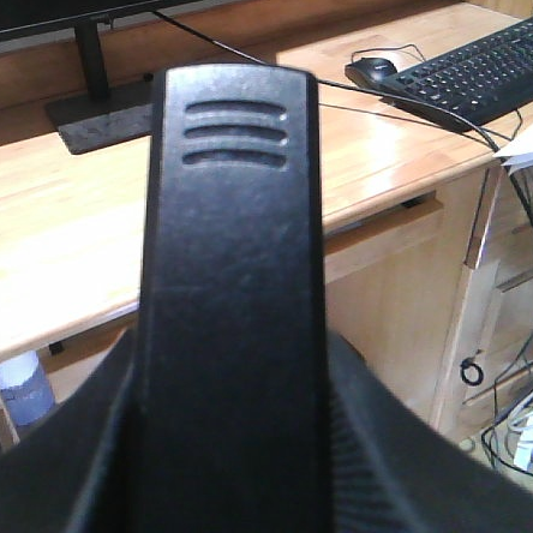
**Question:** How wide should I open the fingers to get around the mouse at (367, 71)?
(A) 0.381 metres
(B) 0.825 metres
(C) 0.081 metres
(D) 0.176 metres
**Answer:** C

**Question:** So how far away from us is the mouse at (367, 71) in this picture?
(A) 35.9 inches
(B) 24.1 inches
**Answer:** A

